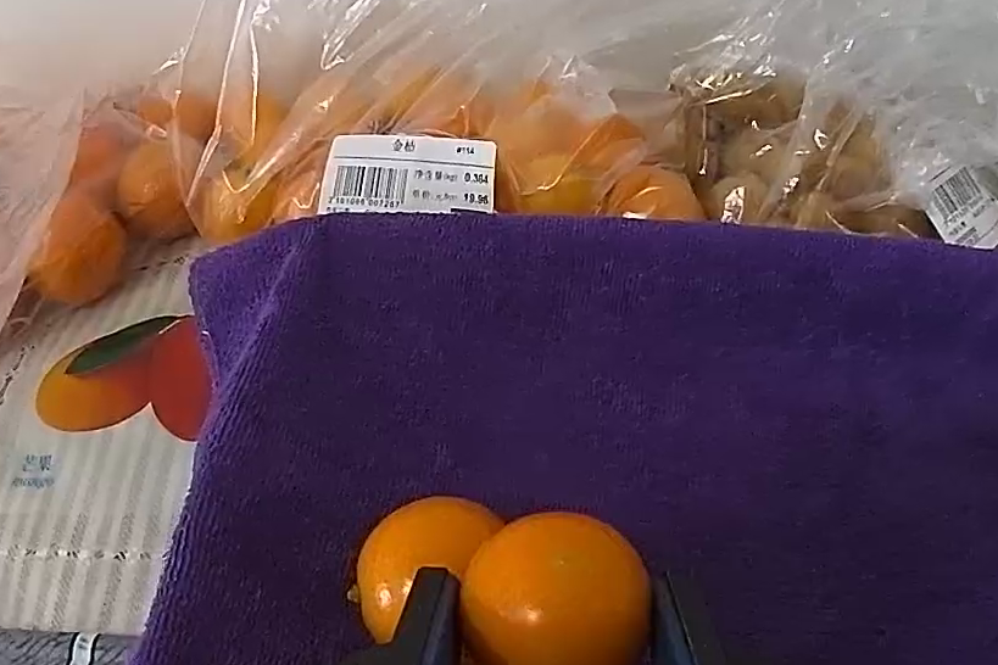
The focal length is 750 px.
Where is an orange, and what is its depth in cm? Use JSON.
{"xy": [553, 629], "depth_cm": 9.9}
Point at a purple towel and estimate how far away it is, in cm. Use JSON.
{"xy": [810, 408], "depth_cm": 18.9}
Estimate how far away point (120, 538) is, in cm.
17.4
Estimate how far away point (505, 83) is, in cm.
22.0
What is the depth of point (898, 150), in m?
0.207
